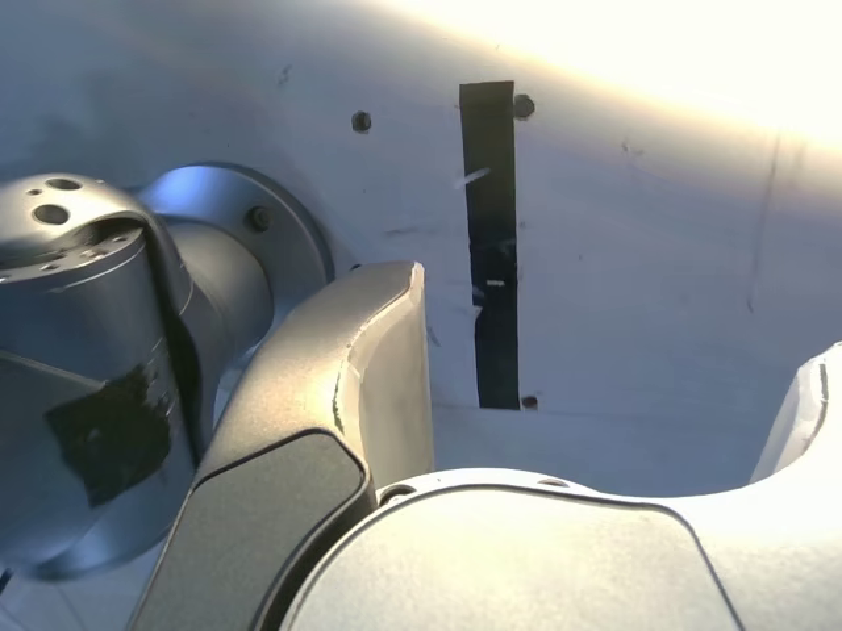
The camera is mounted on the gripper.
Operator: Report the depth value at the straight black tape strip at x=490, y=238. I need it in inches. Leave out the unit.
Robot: 8.7
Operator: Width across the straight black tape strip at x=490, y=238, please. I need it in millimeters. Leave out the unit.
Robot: 20
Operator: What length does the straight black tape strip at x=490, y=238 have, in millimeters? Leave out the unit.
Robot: 150
